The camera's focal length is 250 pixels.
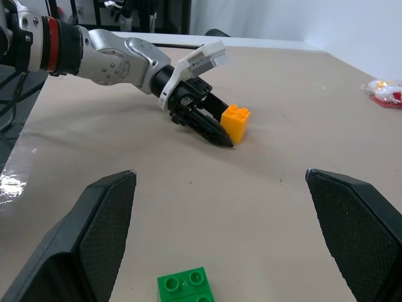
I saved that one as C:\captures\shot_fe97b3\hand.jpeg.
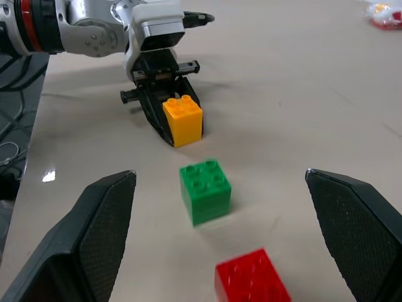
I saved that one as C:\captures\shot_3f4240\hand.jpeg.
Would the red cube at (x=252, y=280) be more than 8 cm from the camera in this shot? Yes.
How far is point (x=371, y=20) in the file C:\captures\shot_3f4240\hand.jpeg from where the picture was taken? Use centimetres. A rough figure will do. The distance between the camera and point (x=371, y=20) in the file C:\captures\shot_3f4240\hand.jpeg comes out to 56 cm.
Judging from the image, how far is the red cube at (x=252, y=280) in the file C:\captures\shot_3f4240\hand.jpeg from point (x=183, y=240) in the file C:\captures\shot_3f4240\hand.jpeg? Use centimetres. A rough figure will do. The Euclidean distance from the red cube at (x=252, y=280) in the file C:\captures\shot_3f4240\hand.jpeg to point (x=183, y=240) in the file C:\captures\shot_3f4240\hand.jpeg measures 7 cm.
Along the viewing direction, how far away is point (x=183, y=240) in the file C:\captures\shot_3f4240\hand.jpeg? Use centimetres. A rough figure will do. Relative to the camera, point (x=183, y=240) in the file C:\captures\shot_3f4240\hand.jpeg sits at a depth of 19 cm.
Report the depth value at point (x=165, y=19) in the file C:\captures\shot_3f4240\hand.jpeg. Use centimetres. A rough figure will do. From the lens, point (x=165, y=19) in the file C:\captures\shot_3f4240\hand.jpeg is about 22 cm away.
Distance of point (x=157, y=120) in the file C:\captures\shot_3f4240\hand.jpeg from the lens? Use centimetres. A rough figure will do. The distance between the camera and point (x=157, y=120) in the file C:\captures\shot_3f4240\hand.jpeg comes out to 26 cm.
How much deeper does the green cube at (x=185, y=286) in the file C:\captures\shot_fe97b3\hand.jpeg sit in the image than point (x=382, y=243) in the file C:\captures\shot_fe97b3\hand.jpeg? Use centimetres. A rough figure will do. Subtracting the depth of point (x=382, y=243) in the file C:\captures\shot_fe97b3\hand.jpeg from that of the green cube at (x=185, y=286) in the file C:\captures\shot_fe97b3\hand.jpeg gives 10 cm.
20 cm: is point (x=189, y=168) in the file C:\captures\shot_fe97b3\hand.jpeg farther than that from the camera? Yes.
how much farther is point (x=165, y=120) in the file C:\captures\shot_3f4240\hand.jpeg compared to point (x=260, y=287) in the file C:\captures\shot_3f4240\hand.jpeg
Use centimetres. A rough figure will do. The difference in camera distance, point (x=165, y=120) in the file C:\captures\shot_3f4240\hand.jpeg minus point (x=260, y=287) in the file C:\captures\shot_3f4240\hand.jpeg, is 13 cm.
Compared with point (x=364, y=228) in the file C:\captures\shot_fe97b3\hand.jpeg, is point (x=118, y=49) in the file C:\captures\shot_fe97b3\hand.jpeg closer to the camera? No.
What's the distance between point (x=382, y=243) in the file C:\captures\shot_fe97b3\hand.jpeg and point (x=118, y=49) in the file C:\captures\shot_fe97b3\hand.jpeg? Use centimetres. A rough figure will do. Between point (x=382, y=243) in the file C:\captures\shot_fe97b3\hand.jpeg and point (x=118, y=49) in the file C:\captures\shot_fe97b3\hand.jpeg, the distance is 33 cm.
